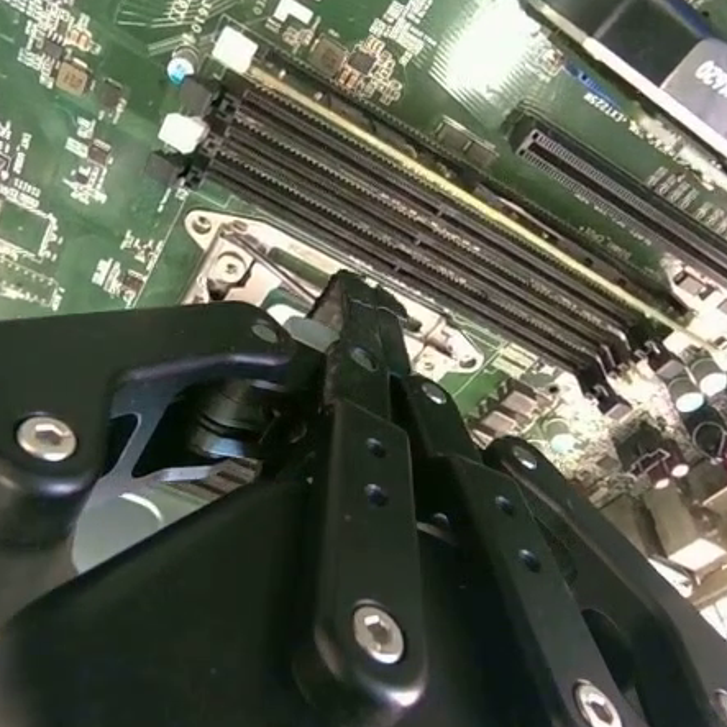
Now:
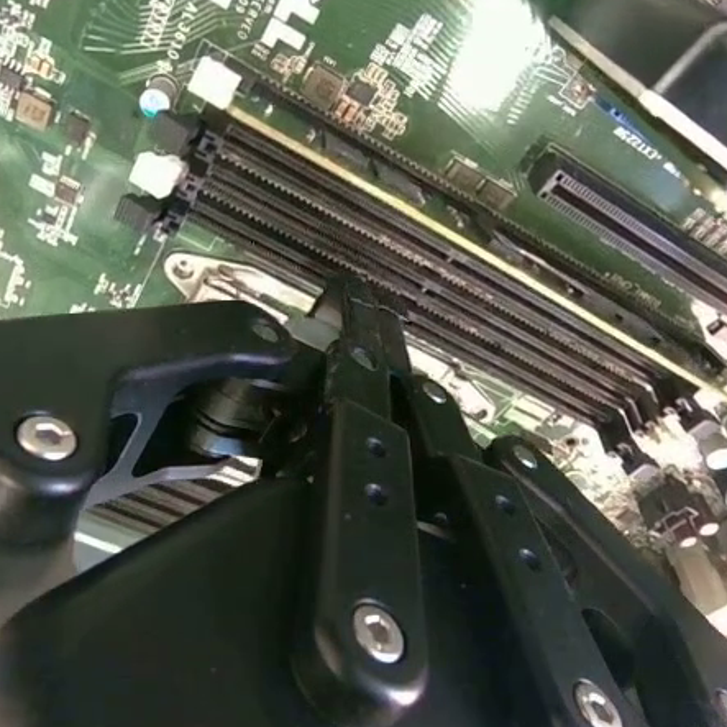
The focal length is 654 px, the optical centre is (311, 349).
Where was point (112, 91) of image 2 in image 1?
[142, 61]
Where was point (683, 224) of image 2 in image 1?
[648, 181]
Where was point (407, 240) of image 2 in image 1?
[403, 196]
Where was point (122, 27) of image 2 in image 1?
[152, 3]
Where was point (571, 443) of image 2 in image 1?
[554, 391]
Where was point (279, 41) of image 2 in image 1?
[290, 16]
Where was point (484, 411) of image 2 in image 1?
[474, 360]
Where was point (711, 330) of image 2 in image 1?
[676, 281]
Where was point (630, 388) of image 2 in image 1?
[605, 335]
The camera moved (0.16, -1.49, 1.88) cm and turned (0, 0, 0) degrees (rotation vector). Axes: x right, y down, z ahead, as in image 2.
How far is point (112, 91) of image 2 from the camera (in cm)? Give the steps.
In image 1: (142, 61)
Lens distortion: small
With the camera's turn undone = (142, 61) rotated by (0, 0, 0) degrees = (142, 61)
Shift in x = 142 - 112 = 30 px
Pixels from centre = 142 - 311 = -169 px
Depth = (focal length * move right - pixels from centre * move ahead) / shift = (654 * 0.16 - (-169) * 1.88) / 30 = (104.64 - (-317.72)) / 30 = 422.36 / 30 = 14.1 cm
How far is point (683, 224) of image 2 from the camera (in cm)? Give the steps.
In image 1: (648, 181)
Lens distortion: small
With the camera's turn undone = (648, 181) rotated by (0, 0, 0) degrees = (648, 181)
Shift in y = 181 - 224 = -43 px
Pixels from centre = 181 - 349 = -168 px
Depth = (focal length * move down - pixels from centre * move ahead) / shift = (654 * (-1.49) - (-168) * 1.88) / (-43) = (-974.46 - (-315.84)) / (-43) = -658.62 / (-43) = 15.3 cm
